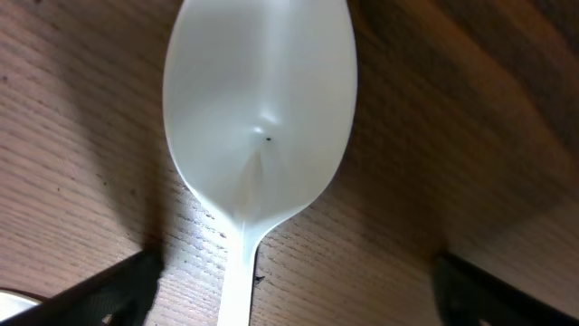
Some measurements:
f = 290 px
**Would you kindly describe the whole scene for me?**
A glossy white spoon lies on a brown wood-grain surface, with its handle running toward the bottom of the photo. Two blurry dark gripper tips are at the lower left and lower right, on either side of the handle. Part of another white object shows in the bottom left corner.

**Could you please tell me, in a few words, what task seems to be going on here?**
Picking up a white spoon.

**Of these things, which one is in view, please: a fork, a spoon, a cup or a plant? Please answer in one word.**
Spoon

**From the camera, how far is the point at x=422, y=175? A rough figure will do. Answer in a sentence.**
Measured from the camera, the point at x=422, y=175 is 8 cm away.

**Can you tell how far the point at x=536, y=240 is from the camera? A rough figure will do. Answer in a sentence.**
The picture puts the point at x=536, y=240 at a depth of 9 cm.

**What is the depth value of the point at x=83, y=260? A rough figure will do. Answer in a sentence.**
The point at x=83, y=260 sits 10 cm from the camera.

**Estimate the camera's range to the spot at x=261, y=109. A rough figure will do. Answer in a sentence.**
The distance between the lens and the spot at x=261, y=109 is 7 cm.

